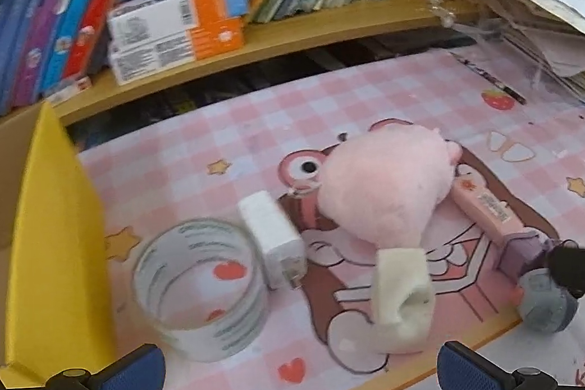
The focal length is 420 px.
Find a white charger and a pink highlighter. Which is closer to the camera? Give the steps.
White charger: at (274, 240), depth: about 26.0 cm
Pink highlighter: at (487, 206), depth: about 29.7 cm
Depths: 26.0 < 29.7
Closer to the camera: white charger
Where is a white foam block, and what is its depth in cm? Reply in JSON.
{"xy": [403, 302], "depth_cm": 23.0}
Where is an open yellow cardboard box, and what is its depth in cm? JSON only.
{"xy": [38, 217], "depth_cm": 20.3}
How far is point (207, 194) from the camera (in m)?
0.352
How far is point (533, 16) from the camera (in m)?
0.400
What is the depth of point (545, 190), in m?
0.327
